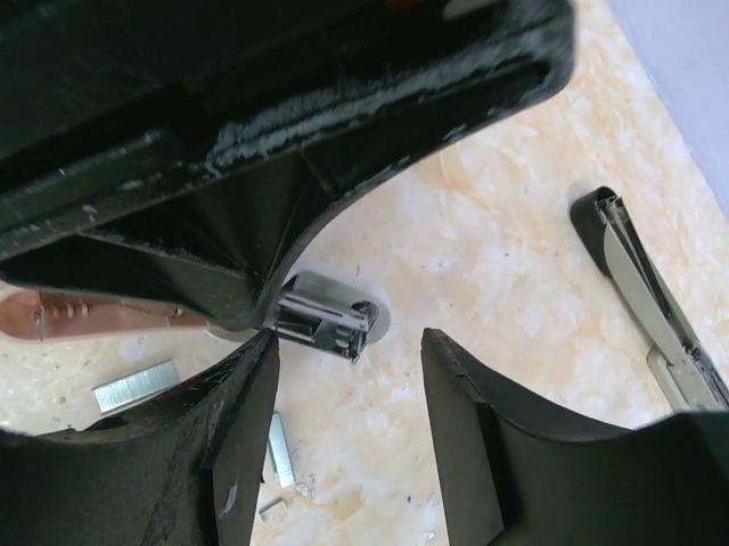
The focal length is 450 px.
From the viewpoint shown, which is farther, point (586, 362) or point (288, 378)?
point (586, 362)

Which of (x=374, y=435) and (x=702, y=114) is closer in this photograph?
(x=374, y=435)

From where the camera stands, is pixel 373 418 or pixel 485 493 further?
pixel 373 418

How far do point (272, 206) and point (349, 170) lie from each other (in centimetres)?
2.6

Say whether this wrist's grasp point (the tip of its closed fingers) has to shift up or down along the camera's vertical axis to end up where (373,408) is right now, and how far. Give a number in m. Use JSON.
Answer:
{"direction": "down", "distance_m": 0.054}

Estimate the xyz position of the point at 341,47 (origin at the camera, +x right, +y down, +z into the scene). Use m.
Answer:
(-0.003, -0.028, 0.055)

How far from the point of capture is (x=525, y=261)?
309 mm

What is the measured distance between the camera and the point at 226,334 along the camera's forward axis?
21.9 centimetres

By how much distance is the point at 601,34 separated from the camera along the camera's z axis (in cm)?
37.6

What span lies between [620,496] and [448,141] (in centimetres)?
4.7

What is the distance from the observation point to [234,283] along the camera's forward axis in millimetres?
117

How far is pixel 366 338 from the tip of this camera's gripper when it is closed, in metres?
0.004

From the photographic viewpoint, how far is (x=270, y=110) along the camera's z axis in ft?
0.19

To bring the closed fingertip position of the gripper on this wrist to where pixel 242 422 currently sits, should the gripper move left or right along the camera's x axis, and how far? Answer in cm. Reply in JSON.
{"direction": "left", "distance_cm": 2.3}

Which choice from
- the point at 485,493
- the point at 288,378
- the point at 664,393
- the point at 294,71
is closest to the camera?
the point at 294,71

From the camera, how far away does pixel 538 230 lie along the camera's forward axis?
0.32 metres

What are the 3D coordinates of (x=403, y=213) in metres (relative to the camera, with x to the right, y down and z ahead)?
(0.024, -0.039, 0.275)

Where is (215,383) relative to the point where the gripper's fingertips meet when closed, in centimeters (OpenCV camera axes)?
(-2.8, 0.3, -5.5)

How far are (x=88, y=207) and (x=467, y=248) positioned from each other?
0.25 meters

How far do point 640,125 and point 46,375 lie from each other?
45.6 cm

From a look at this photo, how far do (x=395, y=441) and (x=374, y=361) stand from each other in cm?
4.8

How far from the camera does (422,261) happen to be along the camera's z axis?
275 mm

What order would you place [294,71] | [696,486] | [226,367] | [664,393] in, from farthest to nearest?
[664,393]
[226,367]
[294,71]
[696,486]

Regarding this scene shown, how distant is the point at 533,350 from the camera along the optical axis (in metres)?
0.30

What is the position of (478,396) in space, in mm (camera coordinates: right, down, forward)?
(23, 24, 88)

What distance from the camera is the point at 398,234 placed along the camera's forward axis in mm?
271

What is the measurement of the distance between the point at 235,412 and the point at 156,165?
54mm
